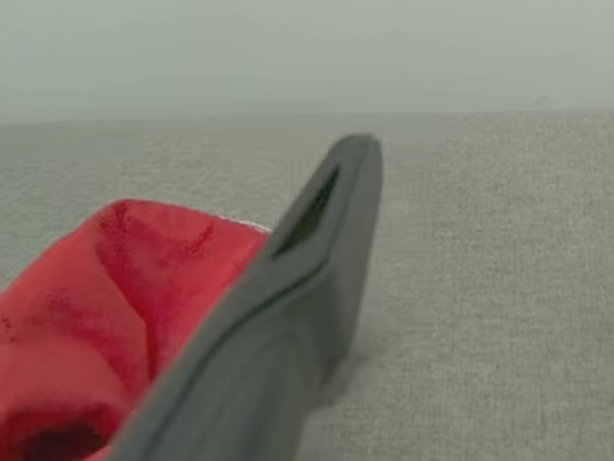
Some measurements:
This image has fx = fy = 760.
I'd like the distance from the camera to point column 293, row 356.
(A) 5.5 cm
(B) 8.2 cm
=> B
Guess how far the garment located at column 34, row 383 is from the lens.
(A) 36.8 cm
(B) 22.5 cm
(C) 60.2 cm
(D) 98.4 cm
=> B
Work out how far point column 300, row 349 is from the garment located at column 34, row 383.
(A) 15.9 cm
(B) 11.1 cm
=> A
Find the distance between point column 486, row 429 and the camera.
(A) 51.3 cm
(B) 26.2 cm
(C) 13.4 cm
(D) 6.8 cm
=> B
